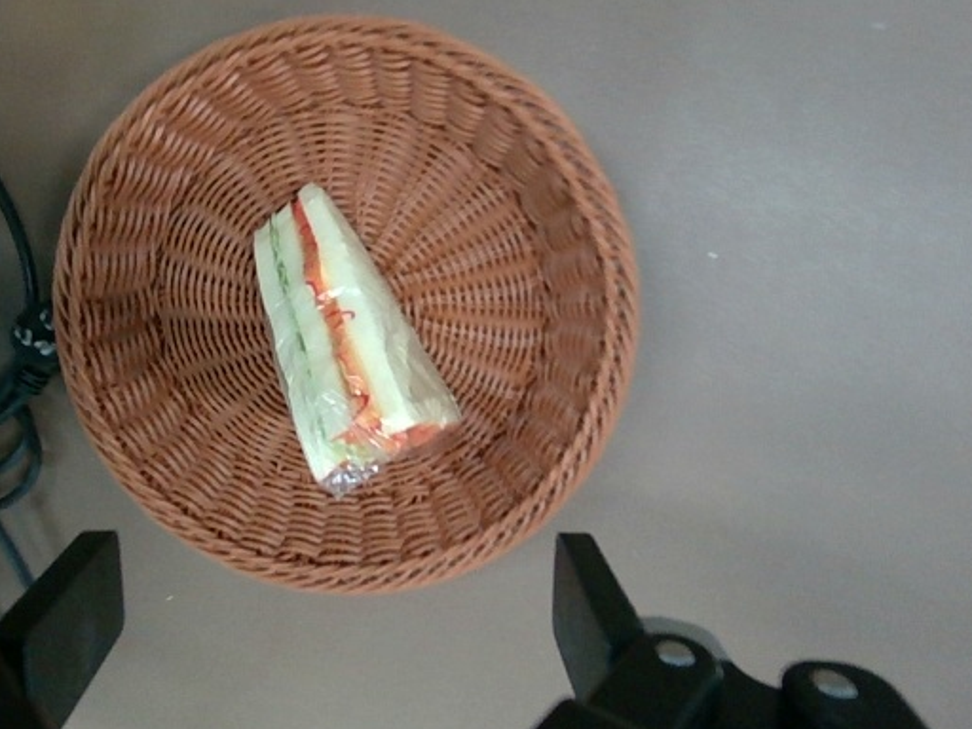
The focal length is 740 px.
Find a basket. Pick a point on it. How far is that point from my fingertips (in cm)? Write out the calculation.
Where the fingertips would meet: pixel (343, 541), depth ≈ 16.3 cm
Basket: pixel (471, 186), depth ≈ 38.8 cm
Forward = object depth - fingertip depth = 38.8 - 16.3 = 22.5 cm
Right of the fingertips ≈ 5.1 cm
Down from the fingertips ≈ -11.5 cm
Total distance = √(forward² + right² + down²) = √(22.5² + 5.1² + (-11.5)²) = 25.8 cm
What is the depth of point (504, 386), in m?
0.409
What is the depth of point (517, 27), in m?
0.388
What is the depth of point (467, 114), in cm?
36.4
